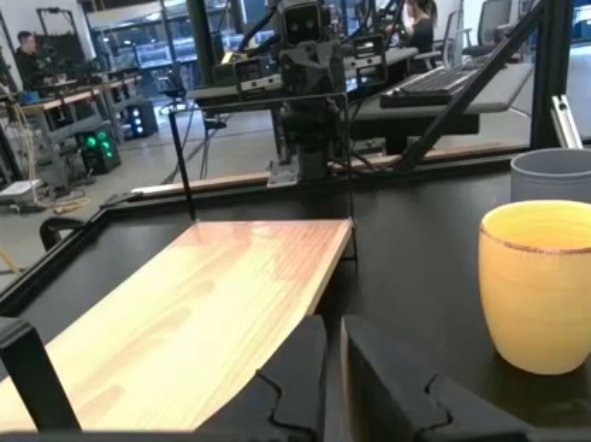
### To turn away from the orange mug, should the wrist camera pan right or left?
left

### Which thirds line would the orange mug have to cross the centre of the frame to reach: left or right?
left

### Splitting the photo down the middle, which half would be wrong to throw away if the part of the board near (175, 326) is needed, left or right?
left

